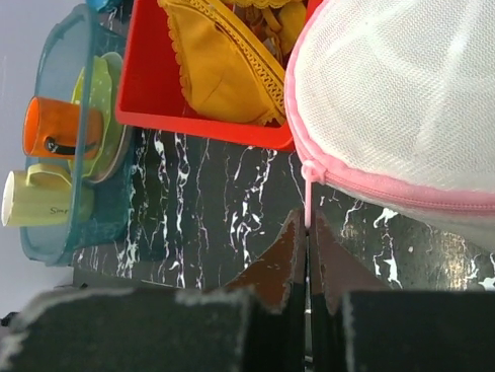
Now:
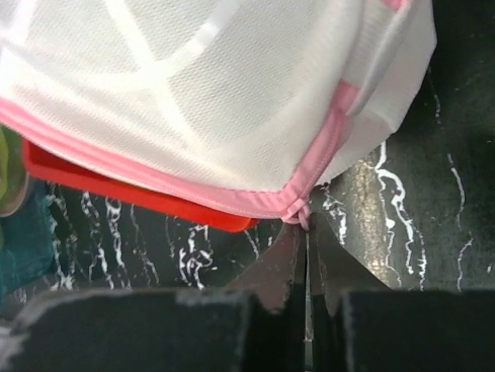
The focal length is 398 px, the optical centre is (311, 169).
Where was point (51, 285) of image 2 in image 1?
[119, 252]
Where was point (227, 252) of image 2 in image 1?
[277, 215]
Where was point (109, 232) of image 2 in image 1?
[175, 198]
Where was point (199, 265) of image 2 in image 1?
[249, 229]
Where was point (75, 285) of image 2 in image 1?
[137, 252]
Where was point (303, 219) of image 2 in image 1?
moved
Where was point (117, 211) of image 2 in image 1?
[186, 176]
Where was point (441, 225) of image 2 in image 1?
out of view
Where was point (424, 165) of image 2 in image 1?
out of view
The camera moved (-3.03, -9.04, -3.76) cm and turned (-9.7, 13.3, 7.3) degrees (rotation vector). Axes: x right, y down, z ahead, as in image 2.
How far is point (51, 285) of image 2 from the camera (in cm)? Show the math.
Same point in image 1: (119, 252)
Lens distortion: small
With the camera's turn undone = (119, 252) rotated by (9.7, -13.3, -7.3) degrees = (6, 223)
Disparity in y = 223 - 285 = -62 px
Pixels from centre = 223 - 169 = 54 px
Depth = (focal length × move down - pixels from centre × move ahead) / disparity = (398 × (-9.04) - 54 × (-3.76)) / (-62) = (-3597.92 - (-203.04)) / (-62) = -3394.88 / (-62) = 54.8 cm
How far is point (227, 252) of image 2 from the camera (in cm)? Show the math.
Same point in image 1: (277, 215)
Lens distortion: small
With the camera's turn undone = (277, 215) rotated by (9.7, -13.3, -7.3) degrees = (183, 158)
Disparity in y = 158 - 252 = -94 px
Pixels from centre = 158 - 169 = -11 px
Depth = (focal length × move down - pixels from centre × move ahead) / disparity = (398 × (-9.04) - (-11) × (-3.76)) / (-94) = (-3597.92 - 41.36) / (-94) = -3639.28 / (-94) = 38.7 cm
